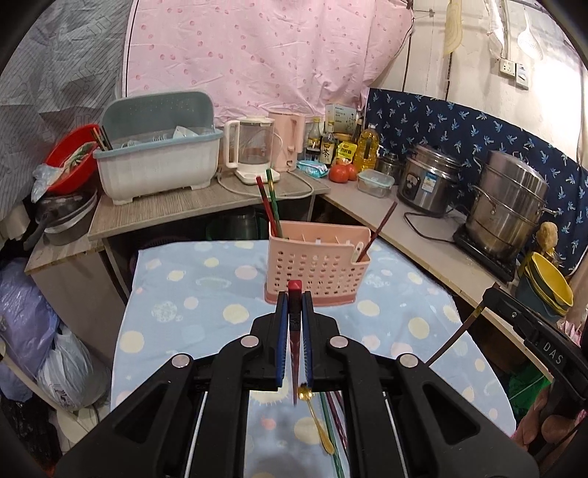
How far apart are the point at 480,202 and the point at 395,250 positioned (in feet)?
1.16

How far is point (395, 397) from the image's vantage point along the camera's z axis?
0.06m

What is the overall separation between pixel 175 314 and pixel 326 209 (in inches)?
29.45

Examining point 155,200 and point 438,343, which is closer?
point 438,343

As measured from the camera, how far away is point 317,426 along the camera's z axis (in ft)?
0.76

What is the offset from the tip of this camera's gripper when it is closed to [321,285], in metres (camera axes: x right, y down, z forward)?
(0.050, 0.049, 0.272)

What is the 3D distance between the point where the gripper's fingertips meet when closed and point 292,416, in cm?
23.9

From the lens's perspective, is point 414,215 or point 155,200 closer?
point 155,200

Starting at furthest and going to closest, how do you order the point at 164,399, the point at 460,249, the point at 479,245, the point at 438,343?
the point at 460,249
the point at 479,245
the point at 438,343
the point at 164,399

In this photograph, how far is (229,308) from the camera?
0.39 meters

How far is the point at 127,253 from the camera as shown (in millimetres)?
616

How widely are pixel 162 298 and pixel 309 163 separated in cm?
86.7

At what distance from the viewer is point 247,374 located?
63 millimetres

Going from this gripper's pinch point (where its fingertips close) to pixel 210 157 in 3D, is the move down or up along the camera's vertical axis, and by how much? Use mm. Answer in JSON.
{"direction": "up", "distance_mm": 282}

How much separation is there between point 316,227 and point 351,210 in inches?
14.68

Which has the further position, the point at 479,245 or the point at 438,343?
the point at 479,245

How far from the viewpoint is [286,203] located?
97.1 centimetres

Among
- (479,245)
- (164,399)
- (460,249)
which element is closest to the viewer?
(164,399)

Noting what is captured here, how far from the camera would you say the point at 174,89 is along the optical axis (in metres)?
0.62

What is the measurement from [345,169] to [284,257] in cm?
70.8

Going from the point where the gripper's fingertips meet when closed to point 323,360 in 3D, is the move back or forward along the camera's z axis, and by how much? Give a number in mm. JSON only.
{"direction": "back", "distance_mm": 61}

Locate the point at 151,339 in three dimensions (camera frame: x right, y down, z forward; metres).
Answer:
(-0.241, 0.171, 0.299)

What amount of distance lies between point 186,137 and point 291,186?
0.40m

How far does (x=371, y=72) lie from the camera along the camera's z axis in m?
1.00

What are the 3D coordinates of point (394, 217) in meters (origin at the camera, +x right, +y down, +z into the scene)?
(0.359, -0.075, 0.753)

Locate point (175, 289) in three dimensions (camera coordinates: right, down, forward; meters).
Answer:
(-0.240, 0.103, 0.406)

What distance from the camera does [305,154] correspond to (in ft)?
3.58
